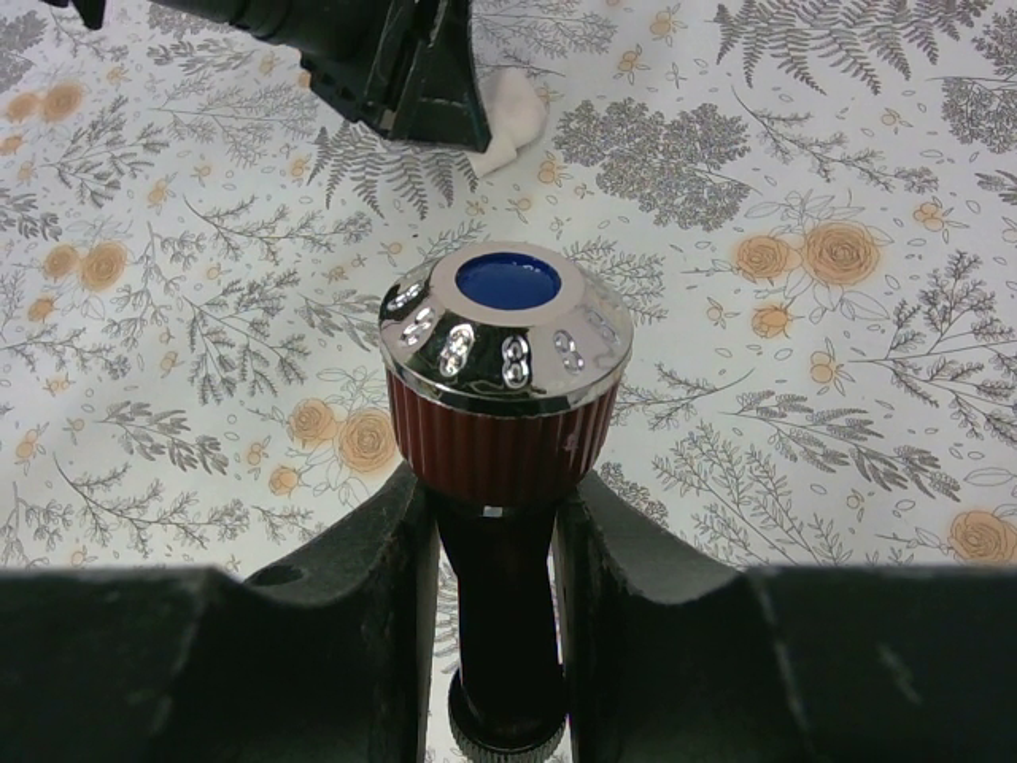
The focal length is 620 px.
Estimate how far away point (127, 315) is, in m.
0.44
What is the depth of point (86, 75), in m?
0.52
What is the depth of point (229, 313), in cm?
41.8
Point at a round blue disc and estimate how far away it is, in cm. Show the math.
Pixel: (502, 278)
Endpoints: (456, 281), (560, 281)
Apparent size = 560 - 456 = 104 px
True size ≈ 1.6 cm
Distance = focal length * true size / apparent size = 620 * 1.6 / 104 = 9.5 cm
